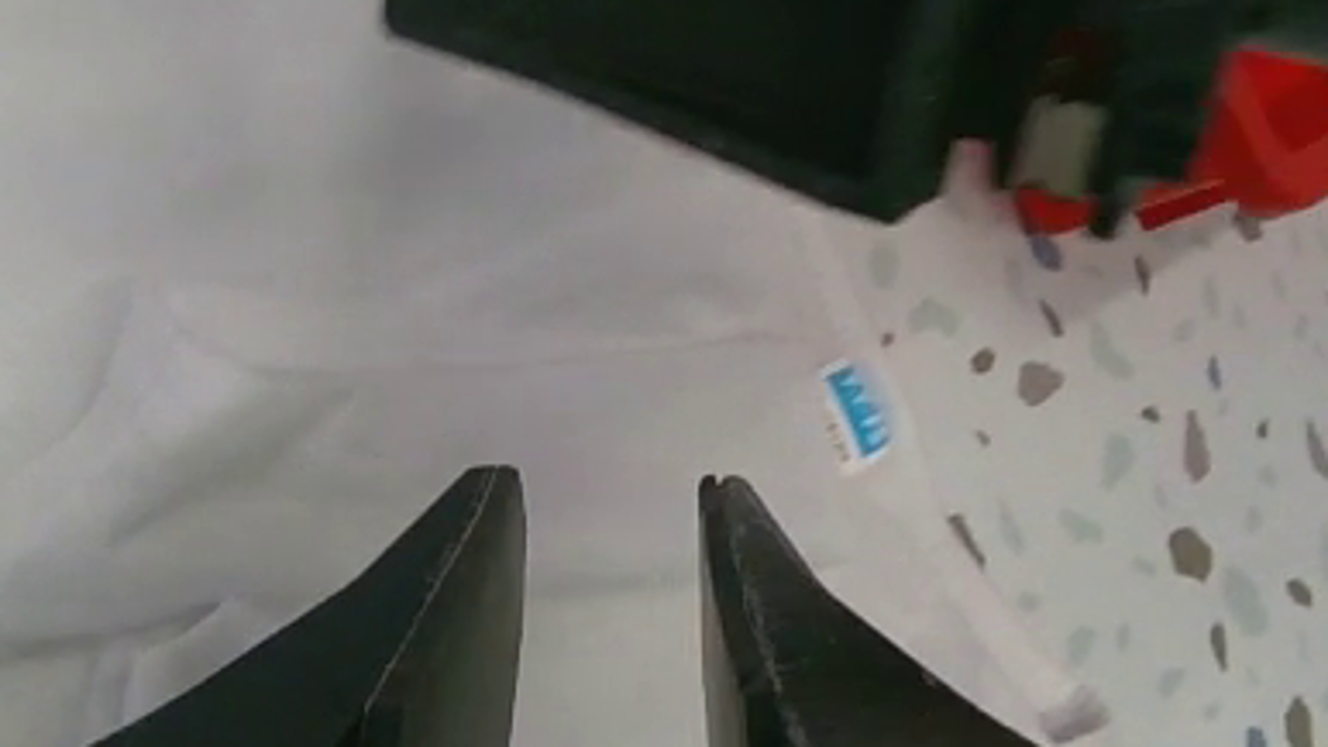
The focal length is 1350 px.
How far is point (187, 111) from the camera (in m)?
0.235
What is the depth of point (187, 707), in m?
0.084
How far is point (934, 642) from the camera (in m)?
0.310
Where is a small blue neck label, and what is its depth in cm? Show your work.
Pixel: (861, 435)
Endpoints: (839, 363), (872, 461)
Size in pixels = sqrt((872 - 839)^2 + (461 - 363)^2) = 103 px
True size ≈ 2.4 cm
Depth = focal length * true size / size in pixels = 1350 * 2.4 / 103 = 31.5 cm
